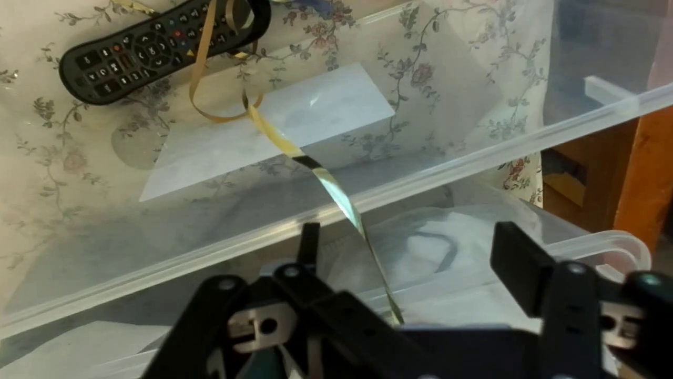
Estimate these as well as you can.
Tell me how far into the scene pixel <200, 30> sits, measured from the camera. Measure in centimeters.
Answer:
33.6 cm.
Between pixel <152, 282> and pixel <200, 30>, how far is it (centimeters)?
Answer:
23.9 cm.
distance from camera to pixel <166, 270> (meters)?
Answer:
0.188 m.
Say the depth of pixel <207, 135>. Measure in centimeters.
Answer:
28.2 cm.
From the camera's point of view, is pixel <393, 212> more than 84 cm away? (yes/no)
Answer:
No.
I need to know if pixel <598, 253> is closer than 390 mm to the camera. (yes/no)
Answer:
Yes.
